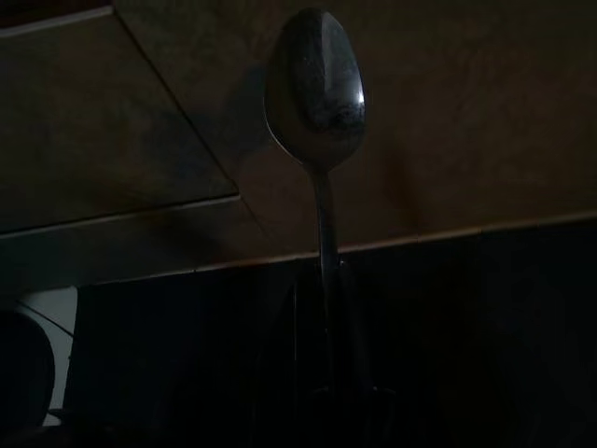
- point (98,147) vs point (451,227) nearer: Point (98,147)
- point (414,111) camera depth: 357 mm
- point (384,20) depth: 264 mm
- farther from lens, point (217,95) or point (126,15): Point (217,95)
- distance camera to point (484,146): 423 mm
- point (484,146) distance from point (217,95): 297 mm
